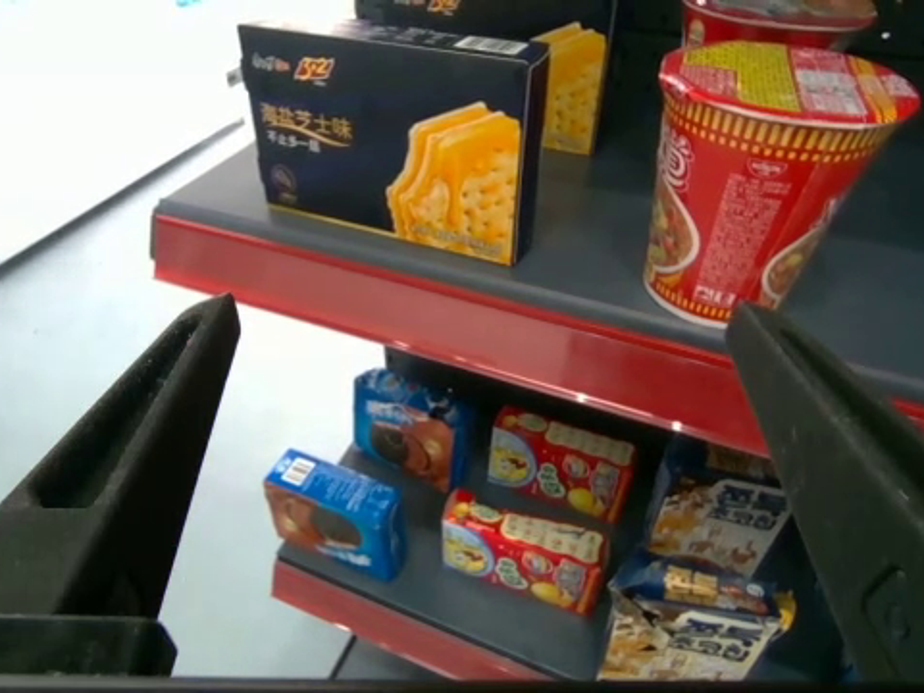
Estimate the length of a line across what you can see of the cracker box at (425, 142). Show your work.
True span ≈ 14.1 cm
Endpoints: (253, 121), (539, 156)
Span in pixels = √((539 - 253)² + (156 - 121)²) = 288 px
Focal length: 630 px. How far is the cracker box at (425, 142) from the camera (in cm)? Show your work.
Depth = focal length · true span / span in pixels = 630 · 14.1 / 288 = 30.8 cm
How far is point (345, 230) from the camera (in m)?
0.319
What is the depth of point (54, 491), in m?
0.083
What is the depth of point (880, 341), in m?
0.269
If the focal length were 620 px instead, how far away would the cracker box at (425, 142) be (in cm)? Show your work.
Depth = focal length · true span / span in pixels = 620 · 14.1 / 288 = 30.4 cm
